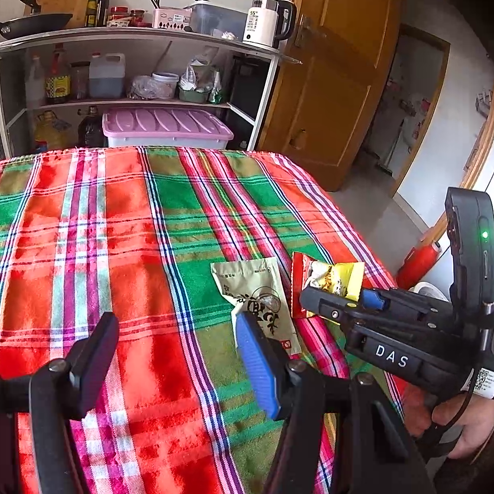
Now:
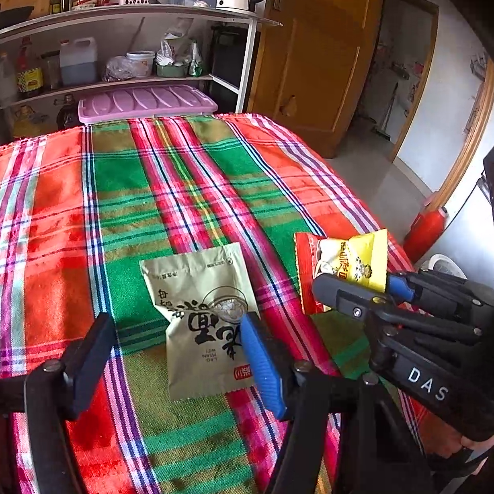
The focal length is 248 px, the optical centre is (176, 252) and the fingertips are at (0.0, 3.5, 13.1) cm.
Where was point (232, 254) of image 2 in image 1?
[270, 264]
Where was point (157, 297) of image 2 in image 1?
[223, 289]
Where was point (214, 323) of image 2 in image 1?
[262, 309]
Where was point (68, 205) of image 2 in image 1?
[139, 215]
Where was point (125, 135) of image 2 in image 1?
[175, 161]
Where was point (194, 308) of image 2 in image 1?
[249, 298]
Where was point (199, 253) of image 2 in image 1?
[248, 262]
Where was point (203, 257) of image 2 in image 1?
[252, 265]
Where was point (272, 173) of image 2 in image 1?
[291, 207]
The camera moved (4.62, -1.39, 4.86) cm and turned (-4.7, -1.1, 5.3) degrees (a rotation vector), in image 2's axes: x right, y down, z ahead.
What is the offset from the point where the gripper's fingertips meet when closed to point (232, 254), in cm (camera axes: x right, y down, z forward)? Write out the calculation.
Same point in image 1: (270, 264)
Lens distortion: too large to triangulate
Depth by eye ~ 13.7 cm
Right of the camera = (x - centre x) * depth / focal length = (232 - 176) * 13.7 / 248 = 3.1 cm
Down from the camera = (y - centre y) * depth / focal length = (254 - 252) * 13.7 / 248 = 0.1 cm
Offset = (right, down, depth) - fingertips = (3.1, 0.1, 13.7) - (0.0, 3.5, 13.1) = (3.1, -3.4, 0.6) cm
Between the fingers? no
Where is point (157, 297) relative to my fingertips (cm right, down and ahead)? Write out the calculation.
Same point in image 1: (223, 289)
Lens distortion: small
Corrected for the turn = (223, 289) rotated by (4.7, 1.1, -5.3) degrees = (230, 264)
Disparity in x = 230 - 157 = 73 px
Pixels from centre = 230 - 176 = 54 px
Depth = (focal length * move right - pixels from centre * move ahead) / disparity = (248 * 4.62 - 54 * 4.86) / 73 = (1145.76 - 262.44) / 73 = 883.32 / 73 = 12.1 cm
Right of the camera = (x - centre x) * depth / focal length = (157 - 176) * 12.1 / 248 = -0.9 cm
Down from the camera = (y - centre y) * depth / focal length = (297 - 252) * 12.1 / 248 = 2.2 cm
Offset = (right, down, depth) - fingertips = (-0.9, 2.2, 12.1) - (0.0, 3.5, 13.1) = (-0.9, -1.3, -1.0) cm
Between the fingers? maybe
